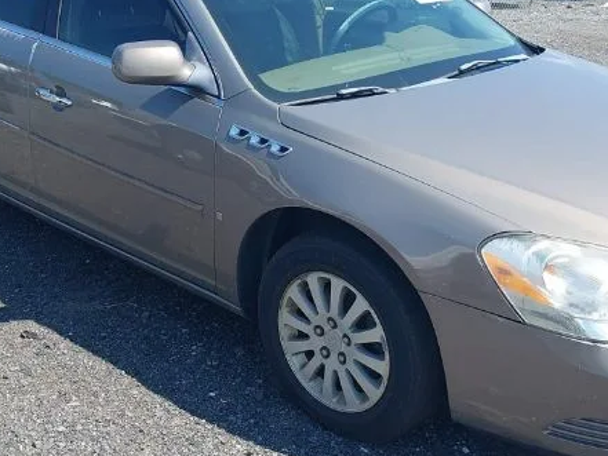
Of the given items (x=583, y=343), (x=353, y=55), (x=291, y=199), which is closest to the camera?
(x=583, y=343)

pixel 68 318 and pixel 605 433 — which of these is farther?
pixel 68 318

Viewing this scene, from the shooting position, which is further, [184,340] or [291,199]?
[184,340]

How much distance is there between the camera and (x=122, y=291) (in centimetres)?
452

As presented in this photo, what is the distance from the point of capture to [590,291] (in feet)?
9.12

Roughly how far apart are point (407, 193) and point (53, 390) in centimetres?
158

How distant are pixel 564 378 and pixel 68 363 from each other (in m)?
1.99

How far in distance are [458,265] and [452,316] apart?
0.16m

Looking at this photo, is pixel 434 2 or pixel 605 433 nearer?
pixel 605 433

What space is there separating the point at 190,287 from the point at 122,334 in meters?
0.44

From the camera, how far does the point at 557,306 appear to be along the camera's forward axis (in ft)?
9.12

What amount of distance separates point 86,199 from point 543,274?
7.05 ft

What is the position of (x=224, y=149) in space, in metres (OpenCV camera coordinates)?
(-0.29, -0.28, 3.52)

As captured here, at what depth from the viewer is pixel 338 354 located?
334 cm

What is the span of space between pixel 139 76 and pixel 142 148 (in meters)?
0.38

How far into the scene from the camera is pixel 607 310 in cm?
277

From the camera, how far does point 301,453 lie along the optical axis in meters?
3.34

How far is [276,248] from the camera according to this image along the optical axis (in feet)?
11.8

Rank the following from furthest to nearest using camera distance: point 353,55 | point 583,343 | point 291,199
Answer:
point 353,55, point 291,199, point 583,343

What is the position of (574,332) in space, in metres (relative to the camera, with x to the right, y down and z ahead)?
(0.75, 0.29, 2.76)

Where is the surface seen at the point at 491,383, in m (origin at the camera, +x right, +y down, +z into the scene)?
(0.56, 0.46, 2.95)

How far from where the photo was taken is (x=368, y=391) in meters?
3.27

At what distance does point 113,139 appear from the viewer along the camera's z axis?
3947 millimetres
